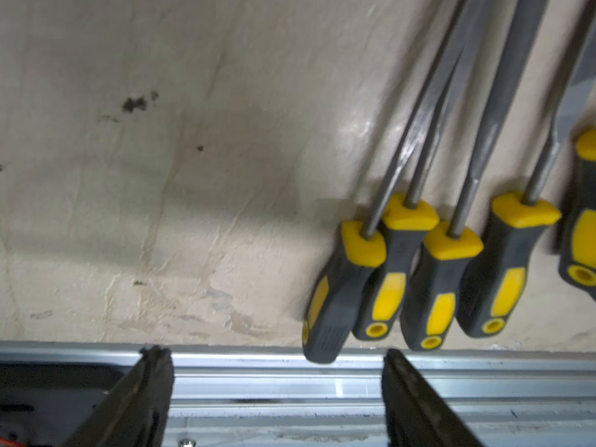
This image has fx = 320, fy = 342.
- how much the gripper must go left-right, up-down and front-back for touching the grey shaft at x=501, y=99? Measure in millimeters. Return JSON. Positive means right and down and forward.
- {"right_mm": 56, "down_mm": -71, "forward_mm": 17}
